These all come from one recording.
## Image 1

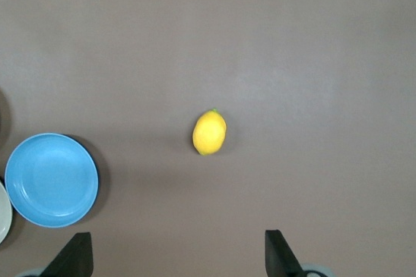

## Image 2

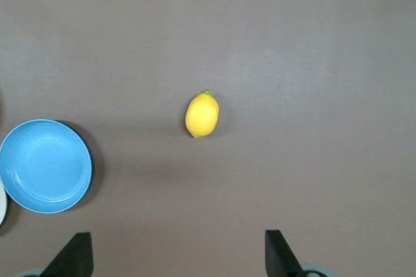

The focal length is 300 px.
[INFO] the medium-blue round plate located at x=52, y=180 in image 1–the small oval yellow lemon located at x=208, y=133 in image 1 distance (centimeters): 36
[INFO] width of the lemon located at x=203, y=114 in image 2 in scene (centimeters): 6
